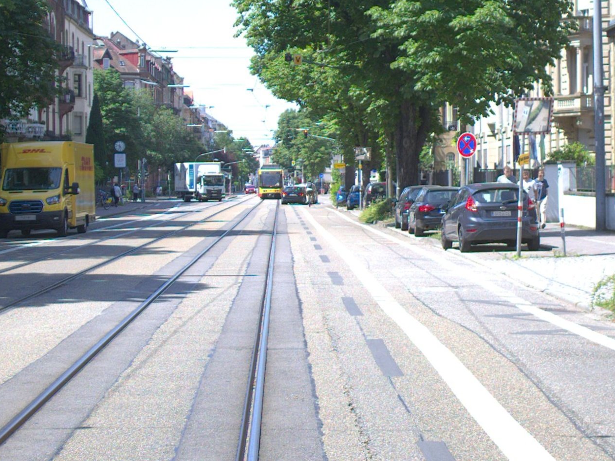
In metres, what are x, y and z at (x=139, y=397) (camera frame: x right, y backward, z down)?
(-1.17, -11.58, 1.15)

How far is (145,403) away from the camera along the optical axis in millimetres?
11132

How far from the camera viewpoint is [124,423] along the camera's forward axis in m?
10.4

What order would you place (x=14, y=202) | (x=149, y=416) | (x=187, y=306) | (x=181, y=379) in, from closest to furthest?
(x=149, y=416)
(x=181, y=379)
(x=187, y=306)
(x=14, y=202)

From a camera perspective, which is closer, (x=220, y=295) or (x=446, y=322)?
(x=446, y=322)

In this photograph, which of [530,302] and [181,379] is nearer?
[181,379]

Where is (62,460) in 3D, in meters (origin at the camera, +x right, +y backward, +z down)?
(-1.32, -9.01, 1.23)

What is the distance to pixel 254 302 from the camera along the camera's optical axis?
2036 centimetres

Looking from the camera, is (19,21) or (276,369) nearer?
(276,369)

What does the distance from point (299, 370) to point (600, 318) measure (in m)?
7.33

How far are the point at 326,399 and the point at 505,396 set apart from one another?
52.4 inches

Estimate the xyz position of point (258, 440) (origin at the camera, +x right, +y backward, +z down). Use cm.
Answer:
(-29, -999, 125)

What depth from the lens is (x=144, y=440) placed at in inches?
381

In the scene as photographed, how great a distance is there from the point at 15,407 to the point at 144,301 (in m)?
9.44

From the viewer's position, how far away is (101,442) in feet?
31.4

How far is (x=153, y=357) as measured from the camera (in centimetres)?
1428

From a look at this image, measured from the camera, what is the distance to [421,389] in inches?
473

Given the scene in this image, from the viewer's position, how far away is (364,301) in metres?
21.3

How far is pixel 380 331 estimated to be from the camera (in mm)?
16513

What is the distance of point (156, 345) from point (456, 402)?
4.53 metres

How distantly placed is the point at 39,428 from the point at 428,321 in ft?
27.9

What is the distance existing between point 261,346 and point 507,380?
9.58 feet

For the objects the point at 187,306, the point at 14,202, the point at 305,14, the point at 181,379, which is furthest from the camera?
the point at 305,14
